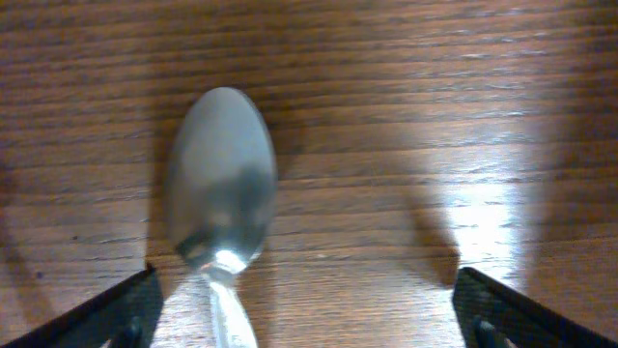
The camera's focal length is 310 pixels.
Operator: distance left right from fingers to the spoon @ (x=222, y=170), in cm? Format: JSON Positive means right.
Robot: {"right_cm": -2.1}
Operator: Should the gripper go up or down in the onboard camera view so it's aimed squarely at the spoon? Format: JSON
Robot: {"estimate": "up"}
